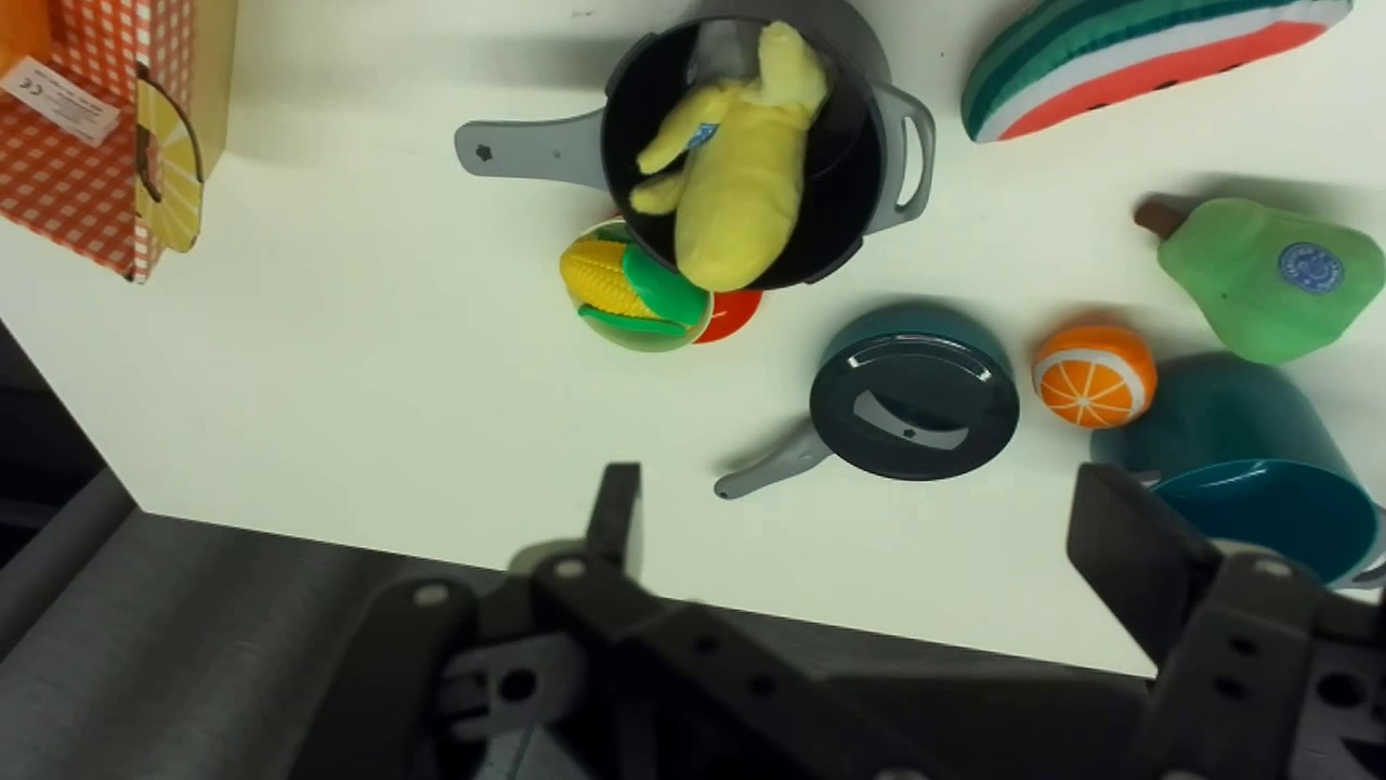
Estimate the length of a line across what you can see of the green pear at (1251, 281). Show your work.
Physical size ≈ 6.3 cm
Edge pixels: (1233, 353), (1271, 209)
Size in the image = √((1271 - 1233)² + (353 - 209)²) = 149 px
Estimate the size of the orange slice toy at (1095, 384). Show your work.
Physical size ≈ 5.4 cm
Edge pixels: (1086, 323), (1103, 428)
Size in the image = √((1103 - 1086)² + (428 - 323)²) = 106 px
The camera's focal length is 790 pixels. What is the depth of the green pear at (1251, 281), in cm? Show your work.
Distance = focal length × physical size / size in the image = 790 × 6.3 / 149 = 33.4 cm
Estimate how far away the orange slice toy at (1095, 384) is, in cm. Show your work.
Distance = focal length × physical size / size in the image = 790 × 5.4 / 106 = 40.2 cm
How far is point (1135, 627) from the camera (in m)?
0.14
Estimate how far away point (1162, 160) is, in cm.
35.7
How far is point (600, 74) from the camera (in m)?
0.38
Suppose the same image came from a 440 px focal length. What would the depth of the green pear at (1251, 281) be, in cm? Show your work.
Distance = focal length × physical size / size in the image = 440 × 6.3 / 149 = 18.6 cm
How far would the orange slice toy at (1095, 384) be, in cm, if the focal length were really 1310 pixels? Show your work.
Distance = focal length × physical size / size in the image = 1310 × 5.4 / 106 = 66.7 cm
